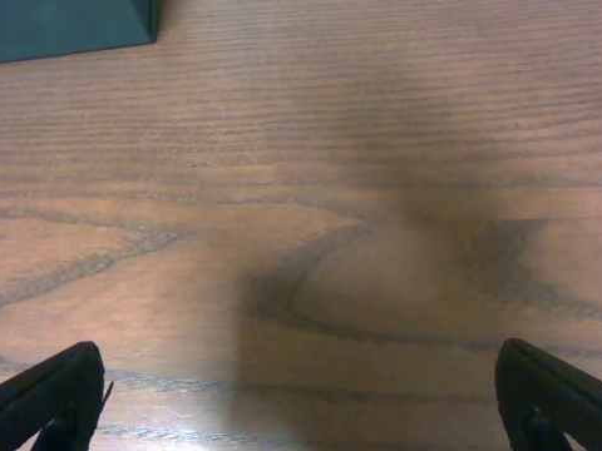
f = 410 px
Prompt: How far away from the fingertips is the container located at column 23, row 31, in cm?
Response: 21.9

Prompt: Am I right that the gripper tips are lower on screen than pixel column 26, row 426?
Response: no

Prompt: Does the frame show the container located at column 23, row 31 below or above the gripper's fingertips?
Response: above

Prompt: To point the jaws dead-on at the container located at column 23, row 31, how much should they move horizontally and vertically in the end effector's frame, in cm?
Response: left 13.8, then up 7.5

